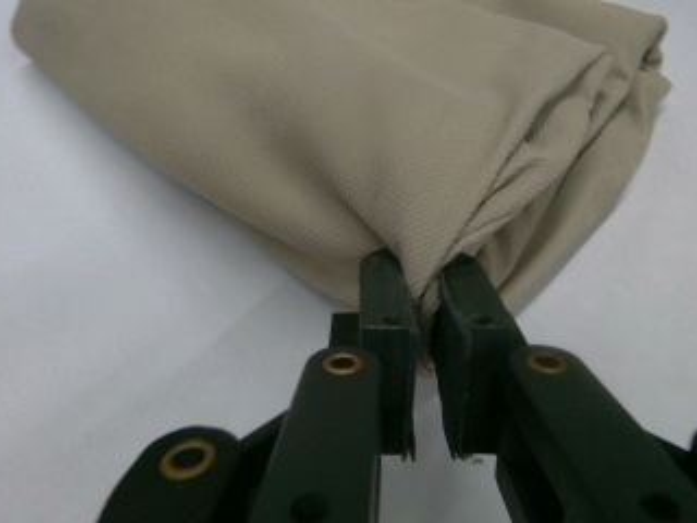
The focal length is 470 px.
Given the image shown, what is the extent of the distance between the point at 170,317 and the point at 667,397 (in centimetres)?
12.9

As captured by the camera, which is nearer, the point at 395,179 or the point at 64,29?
the point at 395,179

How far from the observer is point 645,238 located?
0.138 meters

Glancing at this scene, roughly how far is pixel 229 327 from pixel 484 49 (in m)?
0.097

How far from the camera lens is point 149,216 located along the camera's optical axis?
142mm

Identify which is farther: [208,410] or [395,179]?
[208,410]

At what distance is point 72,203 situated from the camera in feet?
0.473

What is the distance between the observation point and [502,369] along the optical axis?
7.2 centimetres

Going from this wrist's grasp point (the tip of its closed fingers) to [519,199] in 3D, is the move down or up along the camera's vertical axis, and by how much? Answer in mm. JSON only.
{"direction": "up", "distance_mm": 20}

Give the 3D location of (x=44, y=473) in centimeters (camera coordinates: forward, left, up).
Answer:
(10.8, 6.8, -4.8)

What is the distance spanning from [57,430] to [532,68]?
142 millimetres

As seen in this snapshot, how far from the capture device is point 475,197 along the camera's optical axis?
0.090m

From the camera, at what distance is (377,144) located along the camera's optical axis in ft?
0.315

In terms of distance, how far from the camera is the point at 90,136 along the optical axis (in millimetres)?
157

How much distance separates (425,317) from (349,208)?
2.8 centimetres

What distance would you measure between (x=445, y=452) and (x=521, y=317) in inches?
1.50

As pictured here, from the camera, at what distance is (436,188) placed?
0.297 ft

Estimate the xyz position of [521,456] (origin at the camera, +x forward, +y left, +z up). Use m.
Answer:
(0.068, -0.025, -0.028)

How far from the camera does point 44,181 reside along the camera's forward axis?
14.8 centimetres

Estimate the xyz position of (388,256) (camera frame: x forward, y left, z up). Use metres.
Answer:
(0.096, -0.008, 0.001)

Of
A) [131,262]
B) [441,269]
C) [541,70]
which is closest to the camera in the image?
[441,269]

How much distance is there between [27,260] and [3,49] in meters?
0.097

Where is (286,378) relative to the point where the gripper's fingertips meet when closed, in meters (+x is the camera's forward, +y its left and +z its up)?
(0.005, 0.029, -0.021)

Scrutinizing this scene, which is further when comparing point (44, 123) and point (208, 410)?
point (44, 123)

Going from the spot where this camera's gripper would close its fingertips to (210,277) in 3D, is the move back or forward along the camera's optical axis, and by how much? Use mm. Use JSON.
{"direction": "forward", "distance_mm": 19}

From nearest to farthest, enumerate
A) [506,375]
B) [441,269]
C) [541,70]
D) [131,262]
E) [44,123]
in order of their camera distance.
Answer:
[506,375], [441,269], [541,70], [131,262], [44,123]

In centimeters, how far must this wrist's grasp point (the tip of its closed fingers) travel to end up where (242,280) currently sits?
4.7
